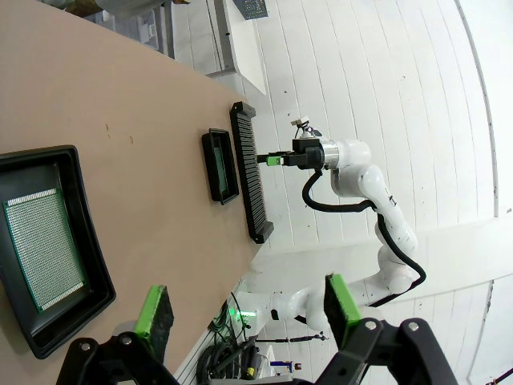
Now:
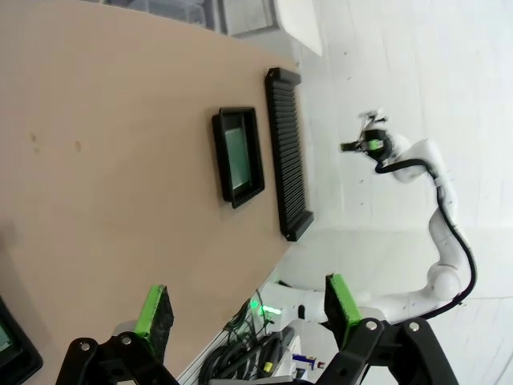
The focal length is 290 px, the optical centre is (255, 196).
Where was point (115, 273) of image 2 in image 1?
[152, 239]
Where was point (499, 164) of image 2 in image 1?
[431, 173]
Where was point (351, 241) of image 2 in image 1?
[304, 261]
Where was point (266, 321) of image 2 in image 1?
[244, 324]
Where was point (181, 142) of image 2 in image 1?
[185, 151]
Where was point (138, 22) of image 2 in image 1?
[158, 59]
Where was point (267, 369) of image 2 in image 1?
[250, 373]
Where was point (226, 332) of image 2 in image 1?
[212, 333]
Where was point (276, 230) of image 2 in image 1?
[247, 235]
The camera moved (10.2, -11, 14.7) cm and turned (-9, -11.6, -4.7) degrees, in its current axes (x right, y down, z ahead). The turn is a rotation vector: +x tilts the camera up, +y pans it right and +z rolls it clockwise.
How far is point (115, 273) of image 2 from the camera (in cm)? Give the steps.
Same point in image 1: (152, 239)
Lens distortion: too large to triangulate
Estimated depth ≈ 32.9 cm
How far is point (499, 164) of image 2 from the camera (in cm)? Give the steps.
Same point in image 1: (431, 173)
Lens distortion: too large to triangulate
Estimated depth ≈ 134.9 cm
